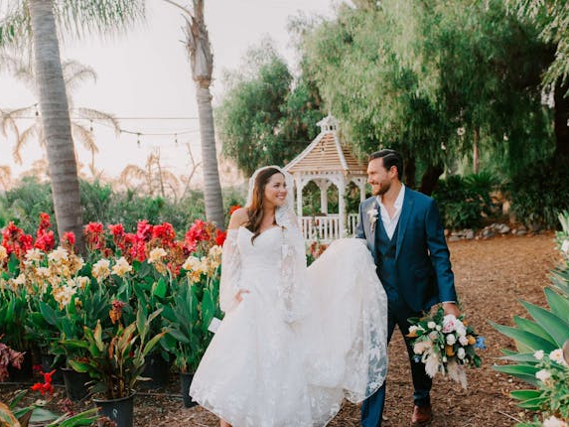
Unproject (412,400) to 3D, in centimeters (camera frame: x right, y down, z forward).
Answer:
(104, 151, 396)

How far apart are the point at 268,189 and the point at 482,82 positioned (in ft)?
34.5

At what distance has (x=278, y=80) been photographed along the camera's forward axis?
2031cm

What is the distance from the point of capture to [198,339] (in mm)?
3793

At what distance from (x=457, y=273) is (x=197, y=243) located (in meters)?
6.16

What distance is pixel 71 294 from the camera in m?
3.94

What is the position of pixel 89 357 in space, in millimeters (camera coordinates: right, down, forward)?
(-1326, 984, 3289)

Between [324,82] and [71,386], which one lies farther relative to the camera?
[324,82]

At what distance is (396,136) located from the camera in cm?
1340

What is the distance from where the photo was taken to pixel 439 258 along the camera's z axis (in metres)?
3.18

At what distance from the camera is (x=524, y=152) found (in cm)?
1407

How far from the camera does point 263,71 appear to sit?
796 inches

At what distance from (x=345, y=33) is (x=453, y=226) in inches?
282

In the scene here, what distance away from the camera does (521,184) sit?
565 inches

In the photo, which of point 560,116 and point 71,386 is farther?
point 560,116

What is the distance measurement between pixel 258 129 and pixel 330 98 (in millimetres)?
5387

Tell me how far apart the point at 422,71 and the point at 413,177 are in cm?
529

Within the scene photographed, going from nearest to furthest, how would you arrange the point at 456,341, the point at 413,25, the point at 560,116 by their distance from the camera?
the point at 456,341 → the point at 413,25 → the point at 560,116

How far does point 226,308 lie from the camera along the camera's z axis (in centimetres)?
331

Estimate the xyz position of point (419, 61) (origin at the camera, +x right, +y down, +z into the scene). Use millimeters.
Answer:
(3148, -3557, 11430)

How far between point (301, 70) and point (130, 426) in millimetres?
17559

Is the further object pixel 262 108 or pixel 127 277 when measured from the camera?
pixel 262 108

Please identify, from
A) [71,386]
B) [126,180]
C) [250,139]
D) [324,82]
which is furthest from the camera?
[126,180]
